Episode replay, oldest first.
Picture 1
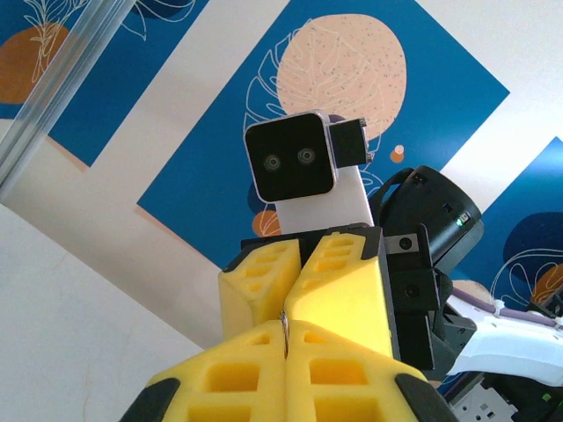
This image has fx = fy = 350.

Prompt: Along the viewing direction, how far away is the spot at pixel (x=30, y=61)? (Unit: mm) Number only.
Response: 554

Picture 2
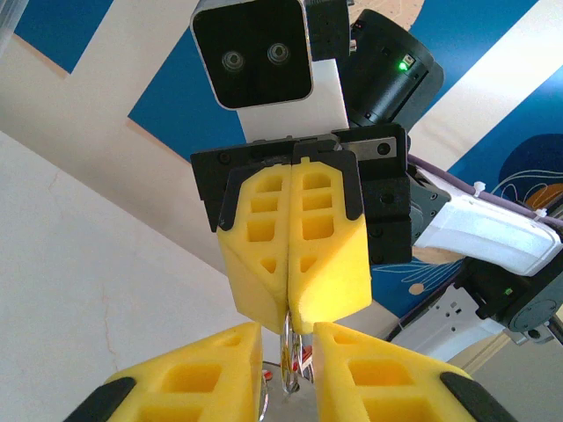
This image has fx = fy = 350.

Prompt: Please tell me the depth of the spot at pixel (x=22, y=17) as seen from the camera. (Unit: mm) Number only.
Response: 554

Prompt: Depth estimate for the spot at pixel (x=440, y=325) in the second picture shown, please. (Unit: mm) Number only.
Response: 442

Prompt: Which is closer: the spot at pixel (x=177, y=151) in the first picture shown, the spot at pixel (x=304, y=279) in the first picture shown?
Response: spot at pixel (x=304, y=279) in the first picture shown

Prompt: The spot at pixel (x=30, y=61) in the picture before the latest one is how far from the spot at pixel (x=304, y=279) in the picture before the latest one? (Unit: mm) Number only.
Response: 664

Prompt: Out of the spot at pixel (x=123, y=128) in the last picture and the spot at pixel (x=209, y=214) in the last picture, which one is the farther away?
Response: spot at pixel (x=123, y=128) in the last picture

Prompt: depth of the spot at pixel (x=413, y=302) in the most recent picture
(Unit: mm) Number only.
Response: 847

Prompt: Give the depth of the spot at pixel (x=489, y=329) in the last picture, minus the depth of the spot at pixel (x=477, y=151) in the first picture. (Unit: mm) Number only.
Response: -250

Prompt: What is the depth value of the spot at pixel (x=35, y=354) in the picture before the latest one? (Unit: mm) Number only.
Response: 435

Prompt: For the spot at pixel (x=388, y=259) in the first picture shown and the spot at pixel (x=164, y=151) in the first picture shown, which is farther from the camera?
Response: spot at pixel (x=164, y=151) in the first picture shown

